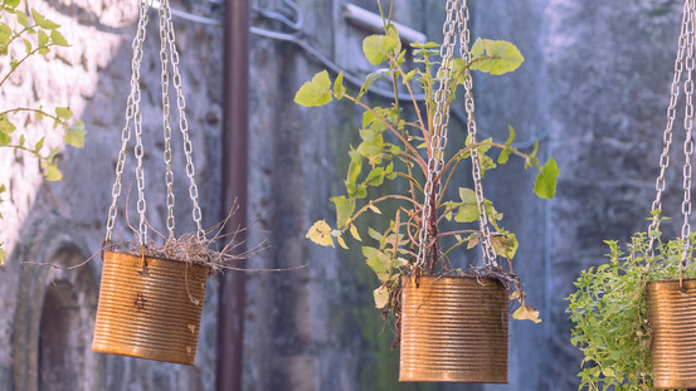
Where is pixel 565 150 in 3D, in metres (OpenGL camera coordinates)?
(1.19, 0.25, -12.72)

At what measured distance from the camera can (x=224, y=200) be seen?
27.0ft

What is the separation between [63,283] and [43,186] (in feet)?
1.16

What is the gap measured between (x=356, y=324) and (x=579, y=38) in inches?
143

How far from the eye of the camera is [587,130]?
41.4 feet

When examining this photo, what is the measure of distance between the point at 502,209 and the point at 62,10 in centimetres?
636

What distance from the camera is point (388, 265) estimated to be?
455cm

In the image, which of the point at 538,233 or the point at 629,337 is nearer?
the point at 629,337

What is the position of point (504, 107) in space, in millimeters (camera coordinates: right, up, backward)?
(869, 491, -12976)

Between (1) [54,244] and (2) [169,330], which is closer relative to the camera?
(2) [169,330]

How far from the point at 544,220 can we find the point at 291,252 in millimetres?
4408

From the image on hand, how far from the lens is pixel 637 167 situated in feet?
40.6

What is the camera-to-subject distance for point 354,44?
996 centimetres

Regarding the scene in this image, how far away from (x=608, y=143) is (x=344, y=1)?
9.86 ft

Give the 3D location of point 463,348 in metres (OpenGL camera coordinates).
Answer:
(0.21, -0.27, -4.17)

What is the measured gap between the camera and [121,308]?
4.43 metres

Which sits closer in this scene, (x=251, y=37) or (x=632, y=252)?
(x=632, y=252)

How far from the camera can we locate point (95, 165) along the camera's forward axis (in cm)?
701

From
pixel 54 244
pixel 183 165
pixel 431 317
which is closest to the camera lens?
pixel 431 317

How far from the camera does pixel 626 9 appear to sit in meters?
12.4

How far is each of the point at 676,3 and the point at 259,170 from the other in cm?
423

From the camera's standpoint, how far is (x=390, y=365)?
33.3 feet

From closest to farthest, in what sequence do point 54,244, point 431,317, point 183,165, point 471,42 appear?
point 431,317, point 54,244, point 183,165, point 471,42
